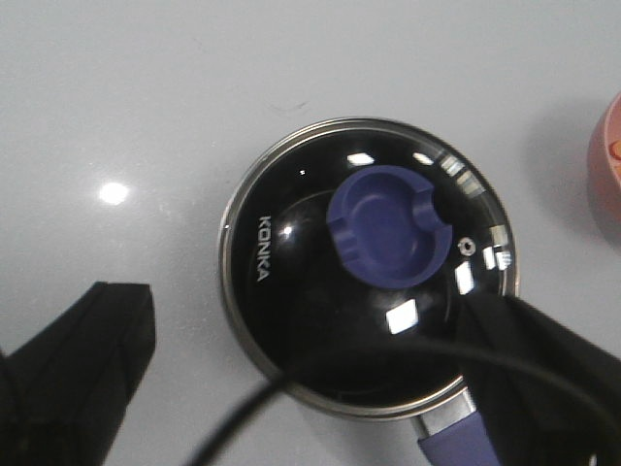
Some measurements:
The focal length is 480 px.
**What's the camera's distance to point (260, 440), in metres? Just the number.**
0.318

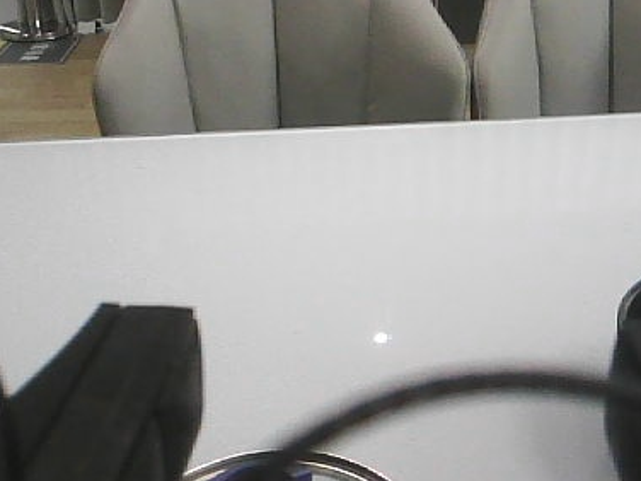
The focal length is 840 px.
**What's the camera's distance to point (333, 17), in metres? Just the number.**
1.120

